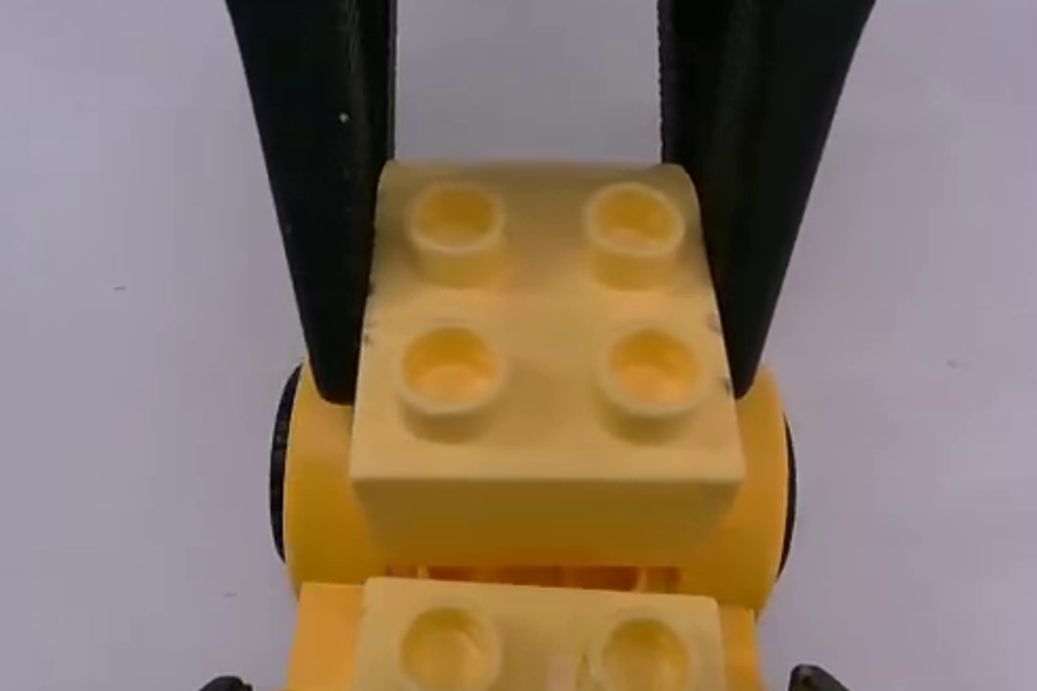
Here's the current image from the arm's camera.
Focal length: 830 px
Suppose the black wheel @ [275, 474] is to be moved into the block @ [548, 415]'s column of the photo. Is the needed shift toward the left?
no
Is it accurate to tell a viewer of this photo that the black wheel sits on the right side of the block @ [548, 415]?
no
